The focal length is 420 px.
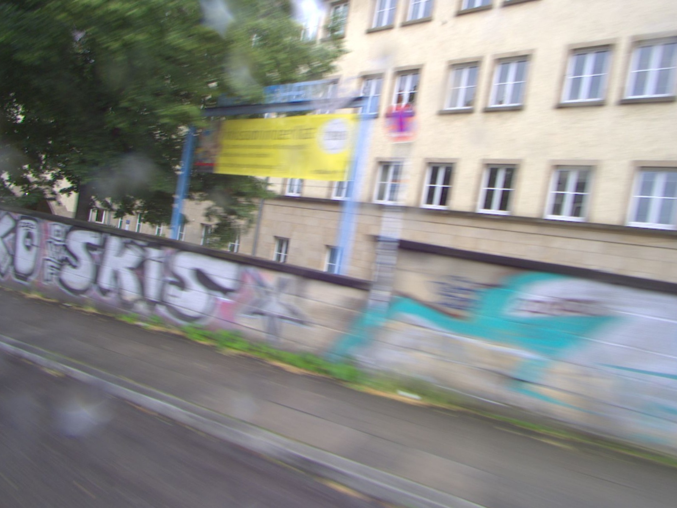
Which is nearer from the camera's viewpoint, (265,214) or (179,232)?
(179,232)

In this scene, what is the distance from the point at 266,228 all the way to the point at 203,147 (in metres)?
13.7

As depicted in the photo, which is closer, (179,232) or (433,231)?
(179,232)

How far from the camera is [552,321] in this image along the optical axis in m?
4.23

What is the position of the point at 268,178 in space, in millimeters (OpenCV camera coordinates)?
(-1231, -1266, 7318)

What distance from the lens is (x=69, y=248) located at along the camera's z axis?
7632 millimetres

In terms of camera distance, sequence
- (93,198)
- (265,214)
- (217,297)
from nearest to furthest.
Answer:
(217,297), (93,198), (265,214)

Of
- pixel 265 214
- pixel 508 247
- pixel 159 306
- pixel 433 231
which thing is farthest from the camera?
pixel 265 214

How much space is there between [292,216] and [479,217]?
31.1 feet

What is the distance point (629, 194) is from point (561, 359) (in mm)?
11513

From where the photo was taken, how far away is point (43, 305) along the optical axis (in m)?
7.61

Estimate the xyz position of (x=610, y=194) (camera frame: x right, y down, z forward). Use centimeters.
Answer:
(860, -180, 1334)

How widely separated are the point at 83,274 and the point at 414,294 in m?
6.02

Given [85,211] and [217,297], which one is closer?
[217,297]

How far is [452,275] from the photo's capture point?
15.4 feet

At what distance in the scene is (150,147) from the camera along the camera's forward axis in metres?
9.17

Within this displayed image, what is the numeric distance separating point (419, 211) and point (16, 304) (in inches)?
520

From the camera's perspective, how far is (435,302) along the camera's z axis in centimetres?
475

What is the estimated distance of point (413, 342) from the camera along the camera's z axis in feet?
15.8

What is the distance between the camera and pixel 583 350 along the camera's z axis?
409cm

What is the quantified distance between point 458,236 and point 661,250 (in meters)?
6.16

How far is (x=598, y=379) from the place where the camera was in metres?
4.03

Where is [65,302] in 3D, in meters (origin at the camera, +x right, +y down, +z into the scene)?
(-4.97, 0.85, 7.55)
